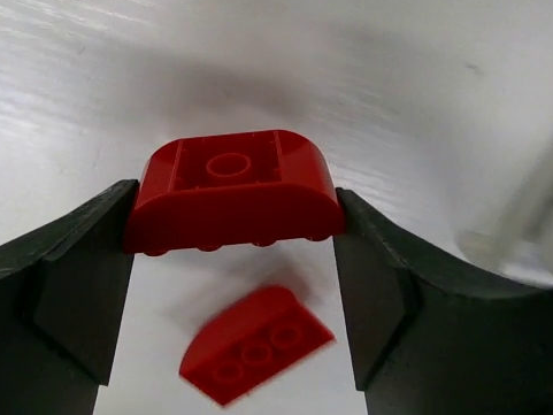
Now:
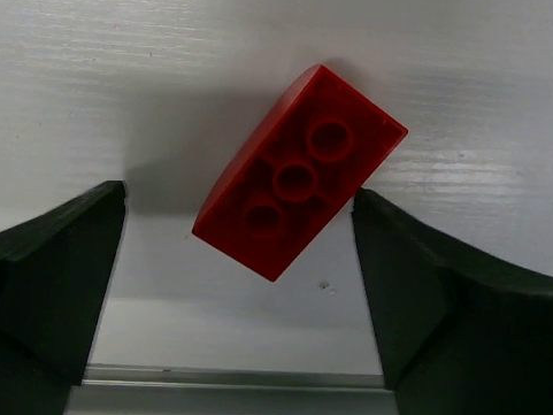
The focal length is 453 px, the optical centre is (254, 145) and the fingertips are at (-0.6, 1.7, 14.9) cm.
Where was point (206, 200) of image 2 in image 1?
[190, 348]
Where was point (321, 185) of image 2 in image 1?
[273, 356]
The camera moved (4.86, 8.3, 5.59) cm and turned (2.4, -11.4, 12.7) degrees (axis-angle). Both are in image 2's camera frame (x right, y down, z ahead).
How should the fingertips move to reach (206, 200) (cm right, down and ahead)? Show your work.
Match in image 1: (190, 348)
Lens distortion: small
Without the rotation = (190, 348) rotated by (-2.4, 11.4, -12.7) degrees = (329, 371)
Shift in y = 371 - 200 = 171 px
Pixels from centre = 371 - 145 = 226 px
Depth = (focal length * move down - pixels from centre * move ahead) / shift = (453 * 8.3 - 226 * 5.59) / 171 = (3759.9 - 1263.34) / 171 = 2496.56 / 171 = 14.6 cm
Right of the camera = (x - centre x) * depth / focal length = (206 - 254) * 14.6 / 453 = -1.5 cm
Down from the camera = (y - centre y) * depth / focal length = (200 - 145) * 14.6 / 453 = 1.8 cm
Offset = (right, down, depth) - fingertips = (-1.5, 1.8, 14.6) - (-0.6, 1.7, 14.9) = (-0.9, 0.1, -0.3) cm
Between the fingers? yes
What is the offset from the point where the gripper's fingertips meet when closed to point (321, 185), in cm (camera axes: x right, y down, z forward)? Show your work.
Match in image 1: (273, 356)
Lens distortion: small
Without the rotation = (273, 356) rotated by (-2.4, 11.4, -12.7) degrees = (418, 368)
Shift in y = 368 - 185 = 183 px
Pixels from centre = 368 - 145 = 223 px
Depth = (focal length * move down - pixels from centre * move ahead) / shift = (453 * 8.3 - 223 * 5.59) / 183 = (3759.9 - 1246.57) / 183 = 2513.33 / 183 = 13.7 cm
Right of the camera = (x - centre x) * depth / focal length = (321 - 254) * 13.7 / 453 = 2.0 cm
Down from the camera = (y - centre y) * depth / focal length = (185 - 145) * 13.7 / 453 = 1.2 cm
Offset = (right, down, depth) - fingertips = (2.0, 1.2, 13.7) - (-0.6, 1.7, 14.9) = (2.6, -0.5, -1.2) cm
Between the fingers? maybe
